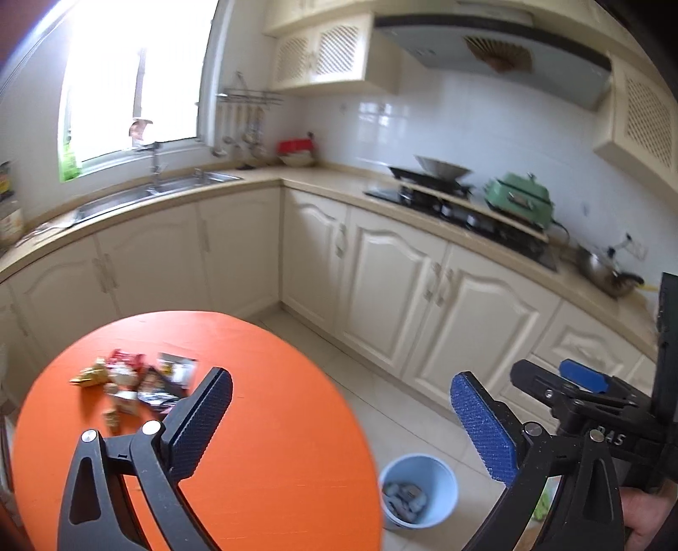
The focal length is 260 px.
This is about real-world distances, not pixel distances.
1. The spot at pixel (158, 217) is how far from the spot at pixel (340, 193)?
25.9 in.
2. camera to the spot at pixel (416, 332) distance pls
39.9 in.
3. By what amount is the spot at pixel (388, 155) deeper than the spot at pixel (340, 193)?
12.0 in.
